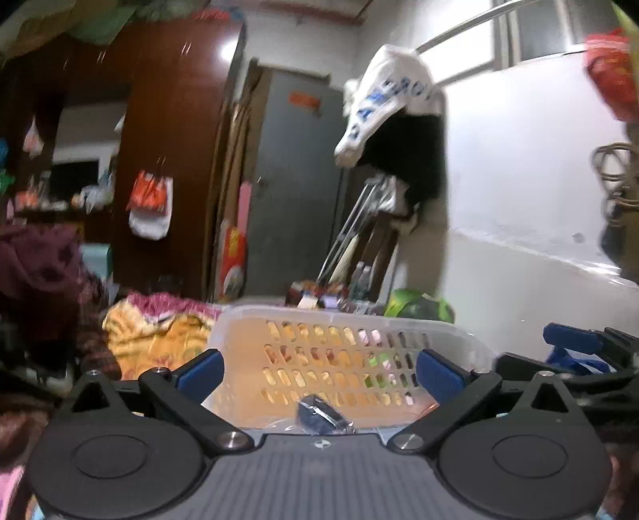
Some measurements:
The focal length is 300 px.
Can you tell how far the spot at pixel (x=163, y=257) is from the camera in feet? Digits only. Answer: 6.7
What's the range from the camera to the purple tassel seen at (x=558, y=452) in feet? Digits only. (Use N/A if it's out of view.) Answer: N/A
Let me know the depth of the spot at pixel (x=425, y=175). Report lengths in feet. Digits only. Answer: 3.7
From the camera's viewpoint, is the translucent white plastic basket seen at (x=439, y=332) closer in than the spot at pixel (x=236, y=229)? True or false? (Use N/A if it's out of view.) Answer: True
